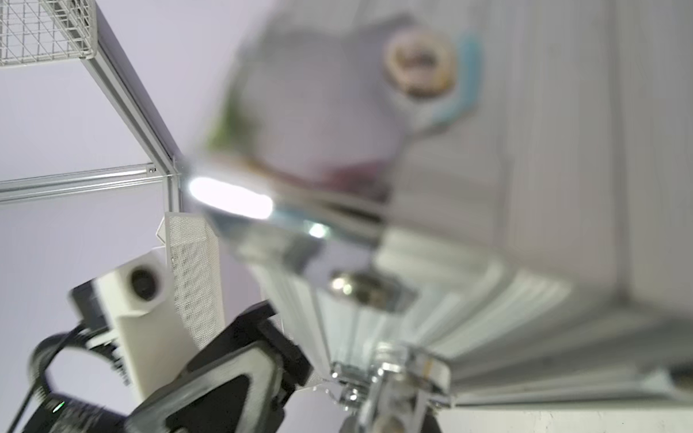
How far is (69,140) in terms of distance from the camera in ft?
2.608

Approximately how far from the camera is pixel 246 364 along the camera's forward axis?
0.219m

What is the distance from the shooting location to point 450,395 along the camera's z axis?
0.283ft

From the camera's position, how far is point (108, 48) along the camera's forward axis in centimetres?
61.3

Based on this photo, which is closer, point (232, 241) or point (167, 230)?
point (232, 241)

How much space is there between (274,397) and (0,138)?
2.707ft

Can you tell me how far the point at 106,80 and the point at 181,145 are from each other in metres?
0.218

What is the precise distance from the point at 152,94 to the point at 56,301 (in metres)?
0.437

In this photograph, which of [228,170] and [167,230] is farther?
[167,230]

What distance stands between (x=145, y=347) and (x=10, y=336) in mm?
746

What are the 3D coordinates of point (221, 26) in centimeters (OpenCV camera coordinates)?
(-18.3, -26.5, 60.5)

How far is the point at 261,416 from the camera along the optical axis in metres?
0.217

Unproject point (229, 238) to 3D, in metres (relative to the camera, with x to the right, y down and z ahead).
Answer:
(-0.018, 0.003, 0.062)

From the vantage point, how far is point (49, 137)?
30.67 inches

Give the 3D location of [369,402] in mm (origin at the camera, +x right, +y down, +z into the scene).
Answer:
(5, 37, 81)

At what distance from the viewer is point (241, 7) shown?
58.0cm

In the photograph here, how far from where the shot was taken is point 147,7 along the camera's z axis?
1.846ft

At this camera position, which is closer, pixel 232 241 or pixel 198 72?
pixel 232 241

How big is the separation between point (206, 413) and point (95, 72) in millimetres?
577

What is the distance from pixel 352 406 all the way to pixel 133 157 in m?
0.887

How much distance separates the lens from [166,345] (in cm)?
27.2
